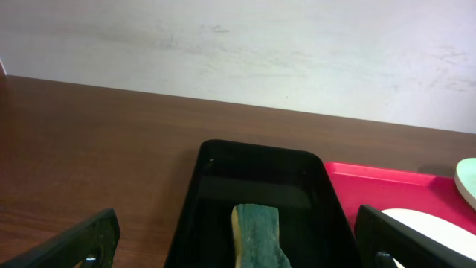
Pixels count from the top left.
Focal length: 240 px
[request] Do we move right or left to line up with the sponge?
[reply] right
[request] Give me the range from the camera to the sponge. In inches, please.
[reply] 10.7 inches
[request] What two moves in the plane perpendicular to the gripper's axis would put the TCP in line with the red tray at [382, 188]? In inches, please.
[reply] 9.4 inches to the right, then 7.2 inches down
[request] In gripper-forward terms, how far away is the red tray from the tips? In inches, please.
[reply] 9.8 inches
